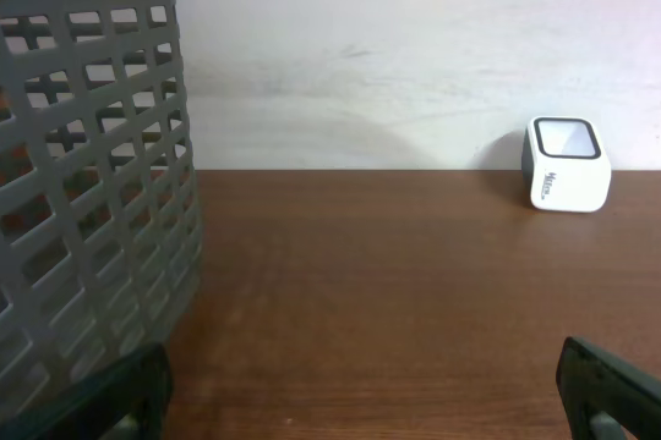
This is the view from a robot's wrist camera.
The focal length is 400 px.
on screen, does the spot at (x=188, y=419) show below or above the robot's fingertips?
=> below
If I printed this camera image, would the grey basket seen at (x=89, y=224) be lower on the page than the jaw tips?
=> no
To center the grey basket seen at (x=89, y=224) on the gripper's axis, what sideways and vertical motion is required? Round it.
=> 6in to the left, 1in down
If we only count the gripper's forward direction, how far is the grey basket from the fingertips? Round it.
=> 5in
